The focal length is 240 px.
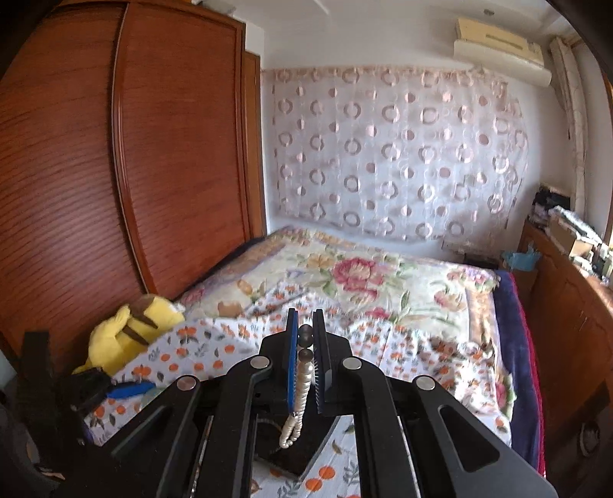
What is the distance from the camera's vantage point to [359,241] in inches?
83.59

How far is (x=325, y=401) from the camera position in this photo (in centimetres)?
6.7

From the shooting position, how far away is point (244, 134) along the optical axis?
45.17 inches

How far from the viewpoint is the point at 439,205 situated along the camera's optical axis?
65.53 inches

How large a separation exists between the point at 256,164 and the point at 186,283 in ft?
4.776

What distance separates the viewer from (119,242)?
27.34 inches

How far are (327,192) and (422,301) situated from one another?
4.651ft

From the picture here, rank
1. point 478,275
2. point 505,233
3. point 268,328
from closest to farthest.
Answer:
point 268,328 → point 478,275 → point 505,233

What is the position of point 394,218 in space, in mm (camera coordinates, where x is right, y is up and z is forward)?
(760, 342, 1889)

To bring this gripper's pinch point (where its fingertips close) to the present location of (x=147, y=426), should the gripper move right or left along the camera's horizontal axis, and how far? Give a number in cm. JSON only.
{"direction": "left", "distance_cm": 4.7}

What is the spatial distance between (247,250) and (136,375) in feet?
3.205

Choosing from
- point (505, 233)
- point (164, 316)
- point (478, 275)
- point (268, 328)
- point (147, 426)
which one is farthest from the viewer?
point (505, 233)

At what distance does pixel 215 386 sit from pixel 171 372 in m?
0.385

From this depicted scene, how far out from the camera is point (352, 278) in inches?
42.71

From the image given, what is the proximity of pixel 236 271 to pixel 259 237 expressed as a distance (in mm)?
450

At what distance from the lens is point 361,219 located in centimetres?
202.8

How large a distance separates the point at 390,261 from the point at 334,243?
1.157 ft

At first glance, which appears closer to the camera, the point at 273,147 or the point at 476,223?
the point at 476,223

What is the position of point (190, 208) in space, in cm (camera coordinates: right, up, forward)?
(-52.1, 22.6, 96.8)

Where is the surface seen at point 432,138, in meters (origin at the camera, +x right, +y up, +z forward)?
(0.981, 0.921, 1.456)

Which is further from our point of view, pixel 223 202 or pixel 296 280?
pixel 223 202

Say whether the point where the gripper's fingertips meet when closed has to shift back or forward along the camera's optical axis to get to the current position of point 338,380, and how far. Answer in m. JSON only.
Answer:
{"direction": "back", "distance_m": 0.054}

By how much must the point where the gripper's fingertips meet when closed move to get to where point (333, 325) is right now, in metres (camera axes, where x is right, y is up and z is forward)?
(0.098, -0.194, 0.665)

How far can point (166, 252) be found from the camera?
0.885m

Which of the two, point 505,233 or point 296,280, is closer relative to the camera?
point 296,280

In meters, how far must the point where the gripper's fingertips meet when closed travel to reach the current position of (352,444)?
0.252

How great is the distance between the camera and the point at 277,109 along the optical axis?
6.132 ft
